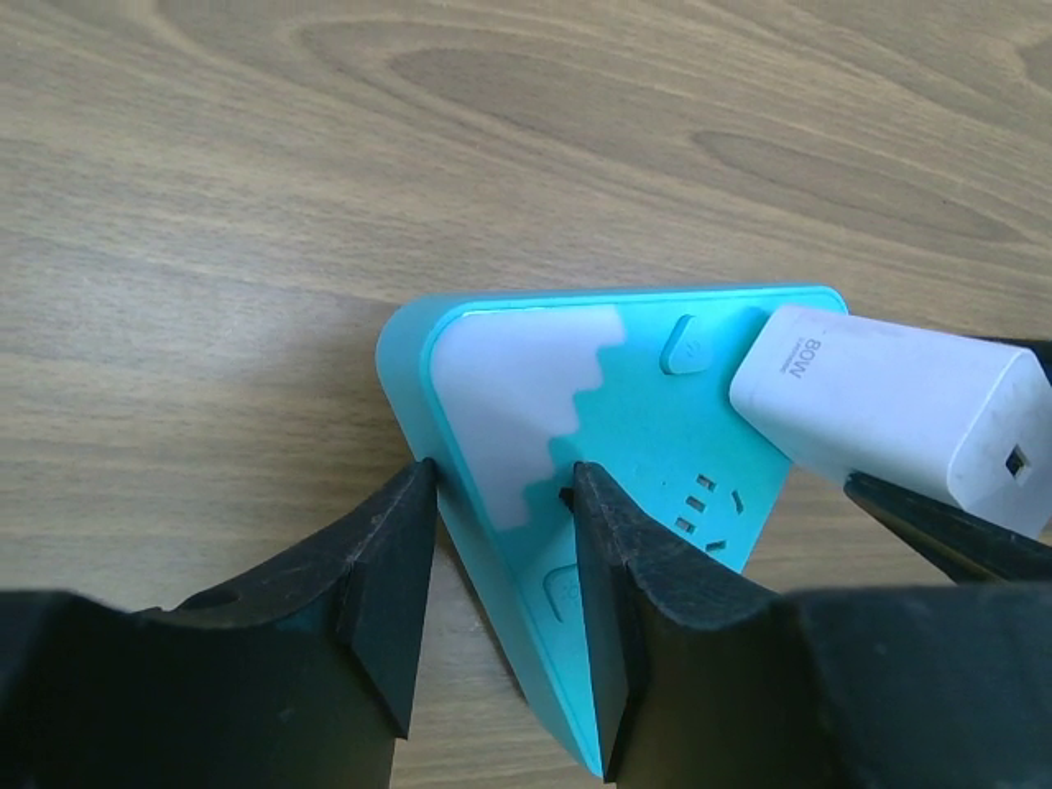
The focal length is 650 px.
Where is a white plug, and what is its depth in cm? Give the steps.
Position in the image: (941, 415)
Endpoints: (883, 479), (924, 331)
Apparent span = √((924 - 883)² + (479 - 331)²) = 154 px
True span ≈ 3.1 cm
Distance = focal length · true span / apparent span = 650 · 3.1 / 154 = 13.1 cm
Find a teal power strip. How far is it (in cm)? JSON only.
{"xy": [510, 387], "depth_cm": 13.7}
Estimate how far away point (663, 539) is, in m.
0.096
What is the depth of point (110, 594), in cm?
15.7
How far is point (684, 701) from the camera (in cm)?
5.6
